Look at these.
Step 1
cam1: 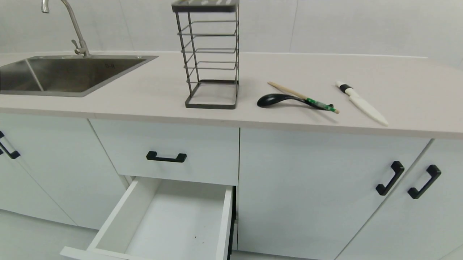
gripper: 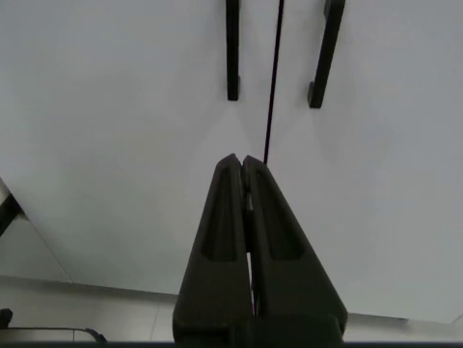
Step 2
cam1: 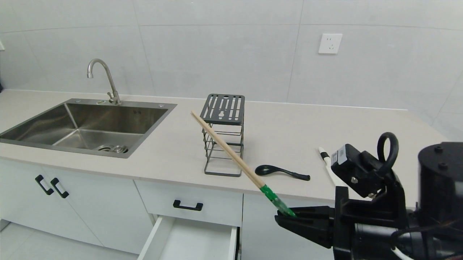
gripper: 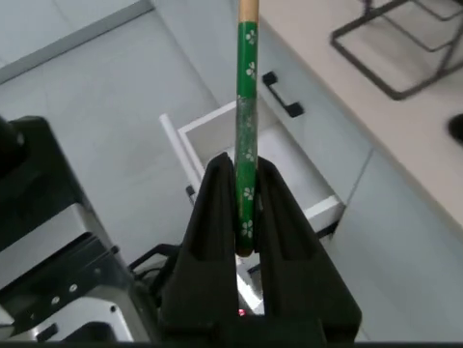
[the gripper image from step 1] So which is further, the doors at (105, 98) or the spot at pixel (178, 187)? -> That's the spot at pixel (178, 187).
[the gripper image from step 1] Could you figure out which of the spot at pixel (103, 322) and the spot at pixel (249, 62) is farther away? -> The spot at pixel (103, 322), I'd say.
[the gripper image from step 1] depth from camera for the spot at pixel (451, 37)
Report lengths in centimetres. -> Roughly 29 centimetres from the viewpoint.
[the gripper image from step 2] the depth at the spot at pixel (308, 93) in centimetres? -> Around 44 centimetres.
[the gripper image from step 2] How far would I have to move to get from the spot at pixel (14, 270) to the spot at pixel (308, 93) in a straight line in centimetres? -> Roughly 44 centimetres in a straight line.
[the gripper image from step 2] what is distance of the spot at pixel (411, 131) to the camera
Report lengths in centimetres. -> Its depth is about 31 centimetres.
